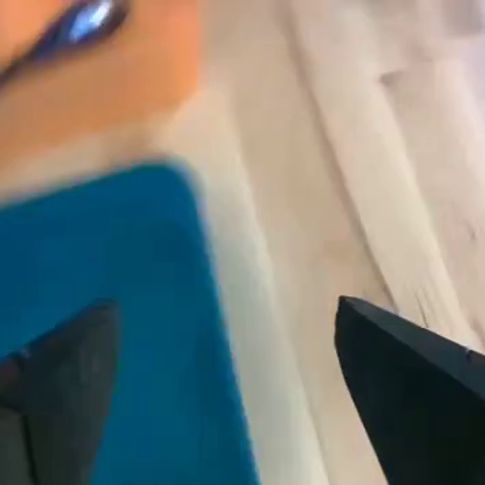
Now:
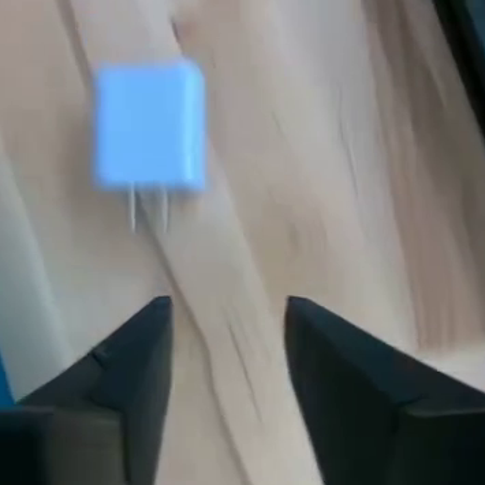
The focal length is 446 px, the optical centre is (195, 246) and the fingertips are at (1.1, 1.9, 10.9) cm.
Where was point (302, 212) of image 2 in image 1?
[479, 217]
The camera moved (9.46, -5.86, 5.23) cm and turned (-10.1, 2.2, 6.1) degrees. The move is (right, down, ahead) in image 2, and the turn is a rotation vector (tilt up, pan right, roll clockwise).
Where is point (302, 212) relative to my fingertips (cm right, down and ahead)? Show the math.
Match in image 1: (479, 217)
Lens distortion: small
Without the rotation = (479, 217) rotated by (10.1, -2.2, -6.1) degrees = (456, 108)
Parallax in x = 456 - 302 = 154 px
Pixels from centre = 456 - 195 = 261 px
Depth = (focal length * move right - pixels from centre * move ahead) / parallax = (446 * 9.46 - 261 * 5.23) / 154 = (4219.16 - 1365.03) / 154 = 2854.13 / 154 = 18.5 cm
Right of the camera = (x - centre x) * depth / focal length = (302 - 195) * 18.5 / 446 = 4.4 cm
Down from the camera = (y - centre y) * depth / focal length = (212 - 246) * 18.5 / 446 = -1.4 cm
From the fingertips = (right, down, depth) - fingertips = (4.4, -1.4, 18.5) - (1.1, 1.9, 10.9) = (3.3, -3.3, 7.6) cm
Would closing now pinch that exact spot? no
